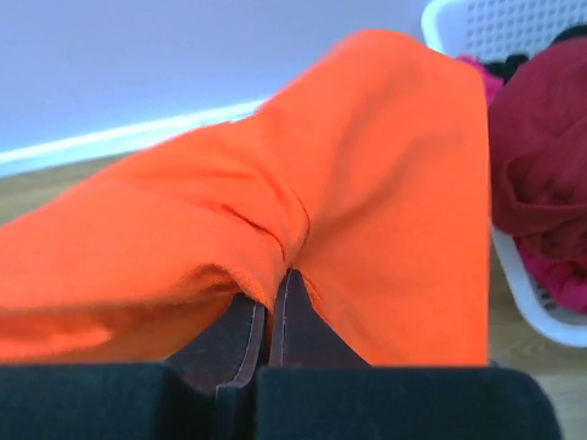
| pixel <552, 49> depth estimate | 32 centimeters |
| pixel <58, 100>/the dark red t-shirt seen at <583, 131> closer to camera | The dark red t-shirt seen at <583, 131> |
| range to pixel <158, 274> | 12 centimeters |
